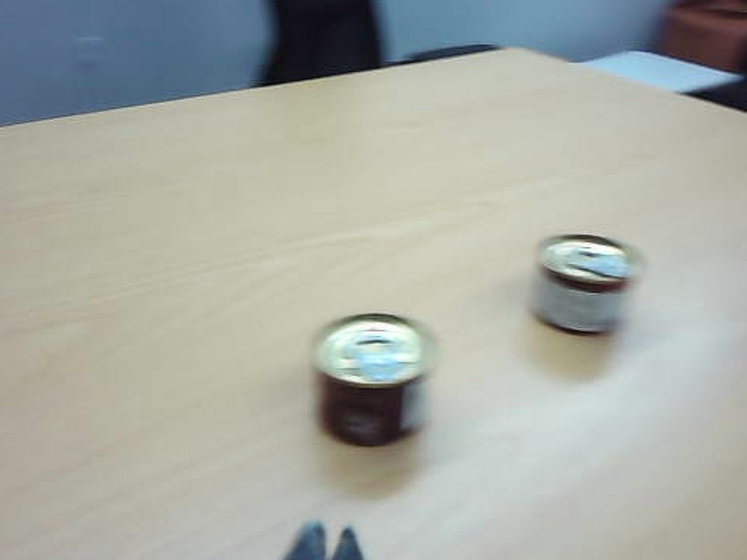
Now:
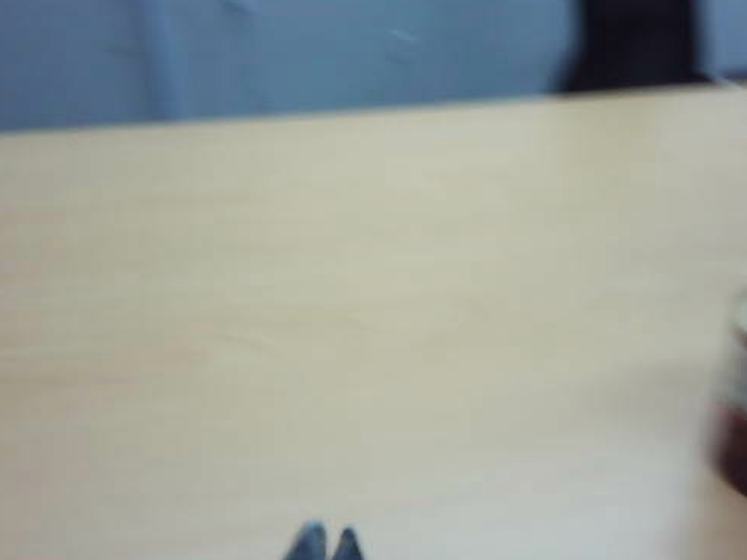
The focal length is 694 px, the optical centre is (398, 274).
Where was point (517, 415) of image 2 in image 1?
[165, 421]
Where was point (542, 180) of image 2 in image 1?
[209, 178]
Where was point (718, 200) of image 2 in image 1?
[375, 176]
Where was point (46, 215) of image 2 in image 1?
out of view
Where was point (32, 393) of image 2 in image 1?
out of view
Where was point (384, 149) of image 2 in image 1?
[34, 166]
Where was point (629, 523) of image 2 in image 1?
[271, 501]
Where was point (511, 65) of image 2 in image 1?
[216, 64]
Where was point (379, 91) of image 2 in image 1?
[74, 102]
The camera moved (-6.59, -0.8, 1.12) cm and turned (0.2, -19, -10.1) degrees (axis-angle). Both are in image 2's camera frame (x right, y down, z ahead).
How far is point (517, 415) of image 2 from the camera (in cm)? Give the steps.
Same point in image 1: (165, 421)
Lens distortion: small
Without the rotation = (165, 421) rotated by (-0.2, 19, 10.1) degrees = (381, 394)
Shift in x = 381 - 517 = -136 px
Pixels from centre = 381 - 398 = -17 px
Depth = (focal length * move right - pixels from centre * move ahead) / shift = (694 * (-6.59) - (-17) * 1.12) / (-136) = (-4573.46 - (-19.04)) / (-136) = -4554.42 / (-136) = 33.5 cm
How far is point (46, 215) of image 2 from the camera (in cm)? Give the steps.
Same point in image 1: out of view, so can't triangulate
Depth ≈ 52.4 cm
